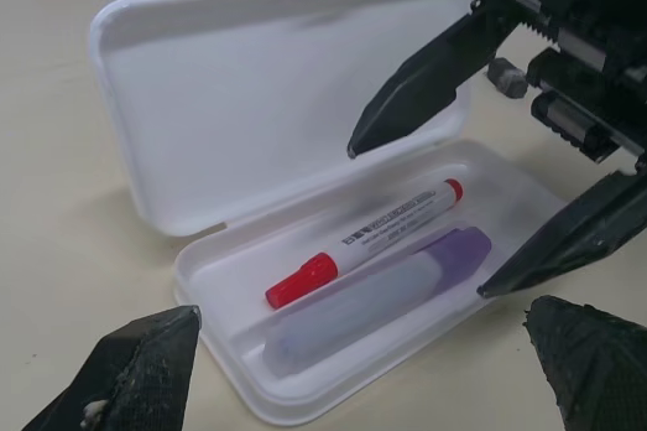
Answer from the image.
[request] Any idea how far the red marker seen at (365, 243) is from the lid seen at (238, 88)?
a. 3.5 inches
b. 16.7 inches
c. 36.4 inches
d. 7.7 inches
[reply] a.
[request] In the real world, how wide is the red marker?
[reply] 0.6 inches
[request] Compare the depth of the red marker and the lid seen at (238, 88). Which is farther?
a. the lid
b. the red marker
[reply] b.
